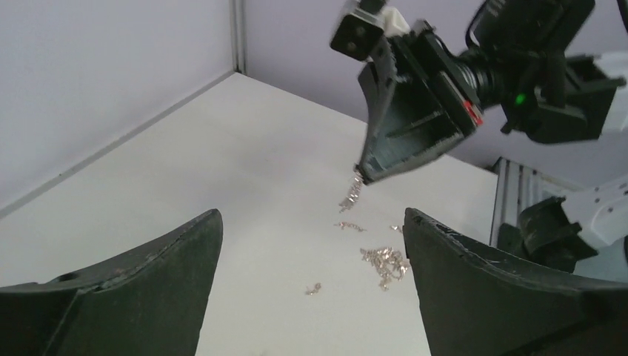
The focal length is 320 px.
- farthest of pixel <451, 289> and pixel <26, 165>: Pixel <26, 165>.
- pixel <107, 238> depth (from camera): 19 in.
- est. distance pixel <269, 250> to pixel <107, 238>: 10 in.
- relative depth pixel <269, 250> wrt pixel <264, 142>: -7 in.
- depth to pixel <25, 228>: 19 in.
